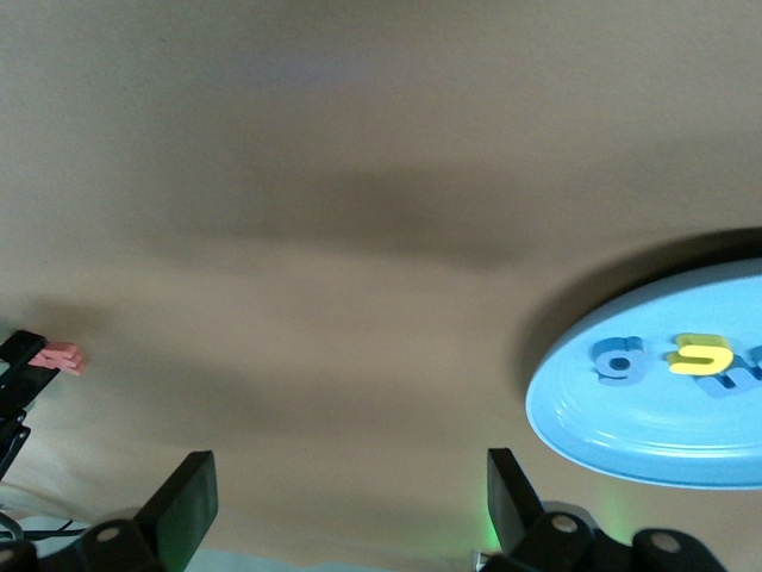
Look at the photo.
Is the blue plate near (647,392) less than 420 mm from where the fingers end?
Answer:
Yes
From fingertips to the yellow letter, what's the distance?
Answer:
175 mm
